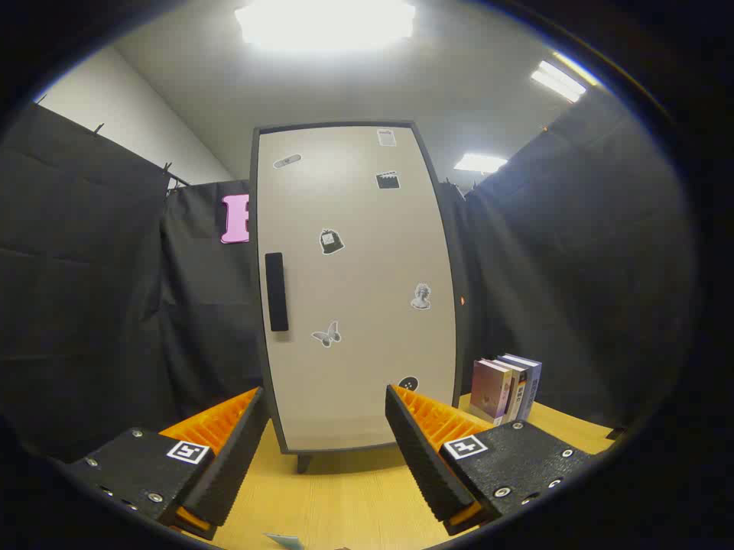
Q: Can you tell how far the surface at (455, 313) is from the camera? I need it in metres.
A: About 0.42 metres
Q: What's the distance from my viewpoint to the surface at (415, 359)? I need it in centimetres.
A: About 40 centimetres
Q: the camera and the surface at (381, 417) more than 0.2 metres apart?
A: Yes
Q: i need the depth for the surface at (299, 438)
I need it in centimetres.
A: About 36 centimetres
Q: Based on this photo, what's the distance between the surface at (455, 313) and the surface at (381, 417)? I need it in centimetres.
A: About 25 centimetres
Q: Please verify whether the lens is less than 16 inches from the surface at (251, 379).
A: No
